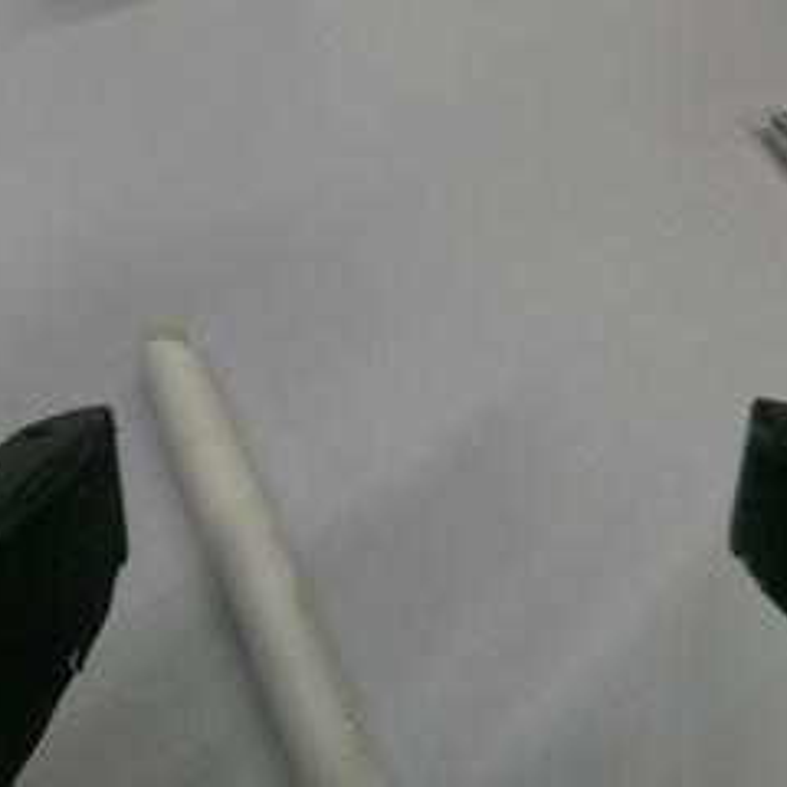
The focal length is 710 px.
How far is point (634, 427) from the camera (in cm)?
15.6
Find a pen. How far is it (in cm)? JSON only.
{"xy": [290, 654], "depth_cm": 12.3}
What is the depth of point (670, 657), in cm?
13.0
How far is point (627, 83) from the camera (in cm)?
22.4
